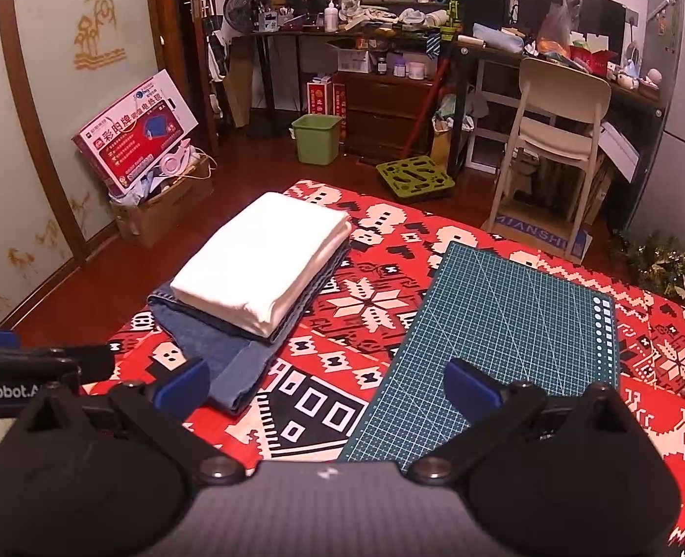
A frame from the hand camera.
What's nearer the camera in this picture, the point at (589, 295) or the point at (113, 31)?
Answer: The nearer one is the point at (589, 295).
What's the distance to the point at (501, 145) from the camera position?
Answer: Looks like 1.78 meters.
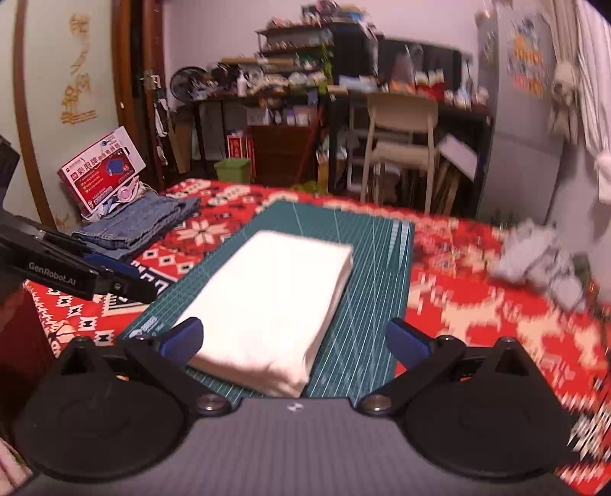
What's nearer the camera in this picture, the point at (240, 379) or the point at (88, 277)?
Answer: The nearer one is the point at (88, 277).
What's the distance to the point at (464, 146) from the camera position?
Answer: Looks like 1.37 meters.
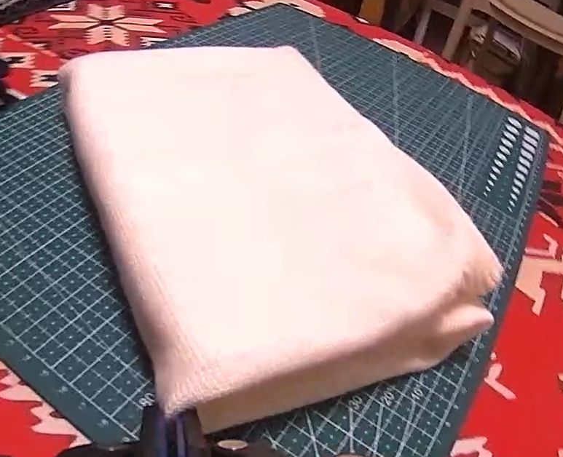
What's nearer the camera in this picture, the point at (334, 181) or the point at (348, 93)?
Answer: The nearer one is the point at (334, 181).
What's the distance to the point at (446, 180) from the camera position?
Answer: Looks like 0.34 meters.
